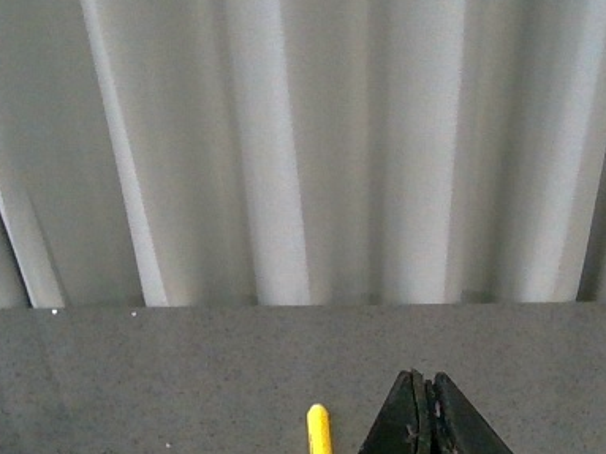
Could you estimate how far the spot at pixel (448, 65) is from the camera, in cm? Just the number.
51
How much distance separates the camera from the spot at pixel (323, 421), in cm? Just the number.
47
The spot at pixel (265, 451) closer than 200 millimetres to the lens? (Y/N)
N
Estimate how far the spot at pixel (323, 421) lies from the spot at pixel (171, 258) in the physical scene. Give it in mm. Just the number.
247
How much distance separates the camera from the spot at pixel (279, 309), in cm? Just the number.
65
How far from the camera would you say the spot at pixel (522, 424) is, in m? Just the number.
0.47
